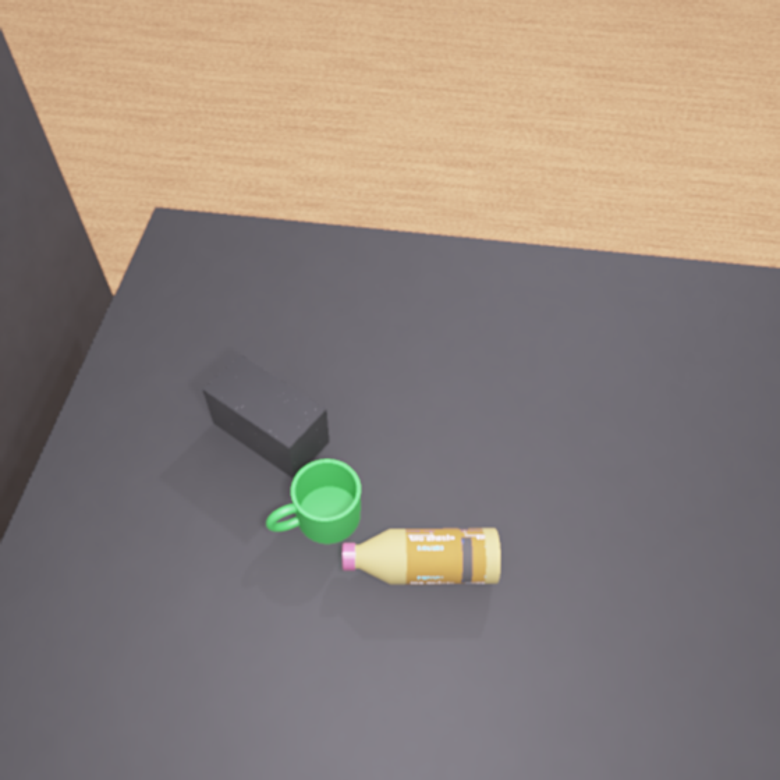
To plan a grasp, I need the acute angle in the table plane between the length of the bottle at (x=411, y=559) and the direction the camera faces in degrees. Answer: 88 deg
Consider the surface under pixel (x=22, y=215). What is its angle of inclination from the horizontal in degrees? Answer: 90 deg
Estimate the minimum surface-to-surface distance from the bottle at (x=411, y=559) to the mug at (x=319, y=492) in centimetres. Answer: 1.8cm
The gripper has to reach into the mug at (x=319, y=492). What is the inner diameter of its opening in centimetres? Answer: 7.2cm
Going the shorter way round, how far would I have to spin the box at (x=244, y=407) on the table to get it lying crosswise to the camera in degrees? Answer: 36 deg
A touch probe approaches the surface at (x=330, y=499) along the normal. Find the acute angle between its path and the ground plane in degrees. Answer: 90 deg
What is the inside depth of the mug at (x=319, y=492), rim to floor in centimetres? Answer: 6.0cm
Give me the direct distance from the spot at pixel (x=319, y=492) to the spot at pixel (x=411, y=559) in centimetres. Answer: 16.3cm
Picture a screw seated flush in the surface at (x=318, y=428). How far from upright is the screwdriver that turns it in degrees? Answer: 89 deg
